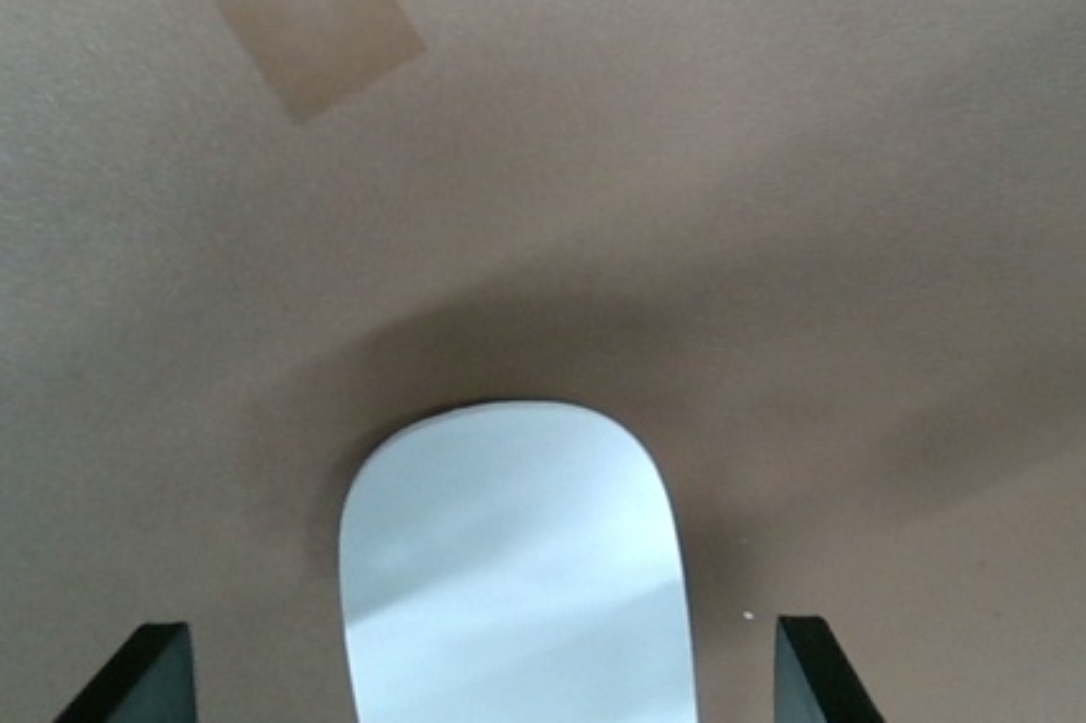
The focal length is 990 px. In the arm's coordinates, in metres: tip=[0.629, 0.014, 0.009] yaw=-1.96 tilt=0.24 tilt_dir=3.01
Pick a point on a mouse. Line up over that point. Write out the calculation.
Mouse: at (511, 566)
Spot straight below the gripper: (488, 612)
Offset right in the picture ~ 0.004 m
Offset up in the picture ~ 0.008 m
Picture right, in the arm's axes = (cos(yaw), sin(yaw)) = (cos(-1.96), sin(-1.96)) = (-0.379, -0.925)
Picture up, in the arm's axes = (-sin(yaw), cos(yaw)) = (0.925, -0.379)
Move = offset right * picture right + offset up * picture up = 0.004 * (-0.379, -0.925) + 0.008 * (0.925, -0.379) = (0.006, -0.007) m
Goal = tip + move = (0.629, 0.014) + (0.006, -0.007) = (0.635, 0.007) m
Length of the move = sqrt(0.006**2 + (-0.007)**2) = 0.009 m
Lined up already (within 0.02 m)? 0.009 < 0.02, so yes
